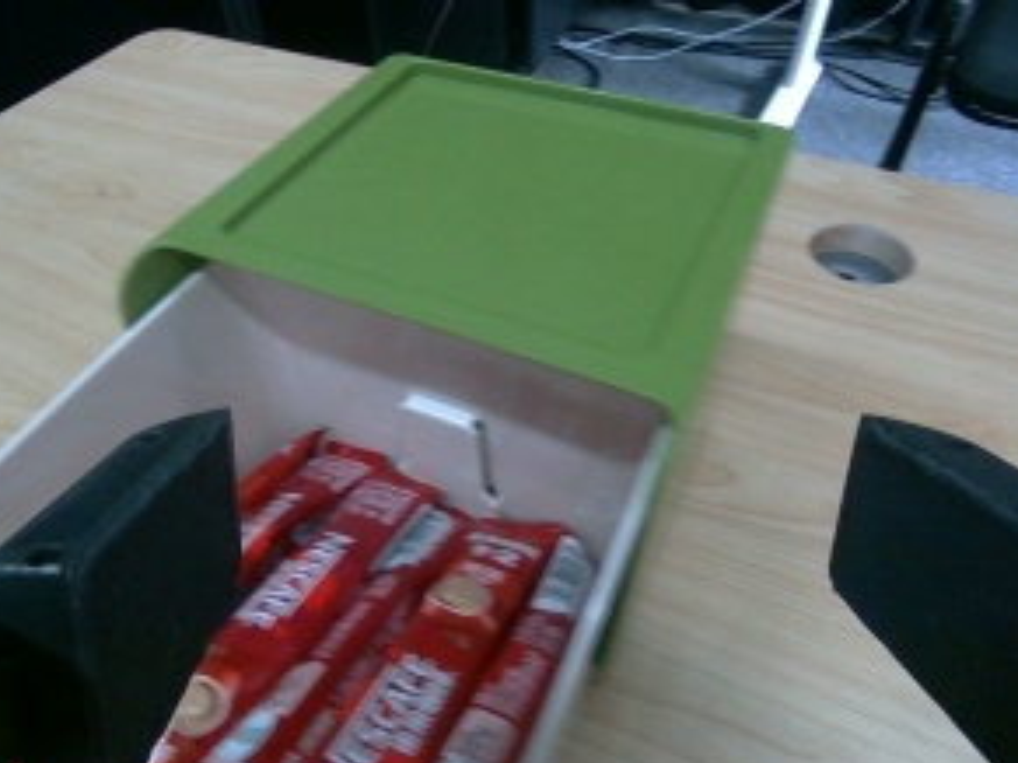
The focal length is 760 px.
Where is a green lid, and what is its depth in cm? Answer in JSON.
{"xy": [526, 211], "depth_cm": 20.3}
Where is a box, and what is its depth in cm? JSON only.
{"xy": [442, 288], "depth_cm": 18.2}
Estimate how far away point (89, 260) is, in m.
0.404
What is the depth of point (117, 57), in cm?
57.4
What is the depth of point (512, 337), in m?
0.164
